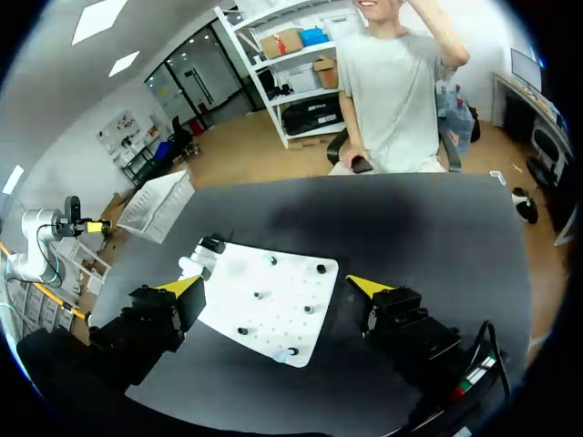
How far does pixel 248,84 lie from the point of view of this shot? About 3138 millimetres
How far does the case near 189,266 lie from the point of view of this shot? About 325 millimetres
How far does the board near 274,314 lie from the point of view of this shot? About 244 millimetres
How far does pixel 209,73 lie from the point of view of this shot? About 3027 millimetres
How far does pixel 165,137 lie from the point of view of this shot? About 3697 millimetres
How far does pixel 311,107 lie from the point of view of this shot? About 1754 millimetres
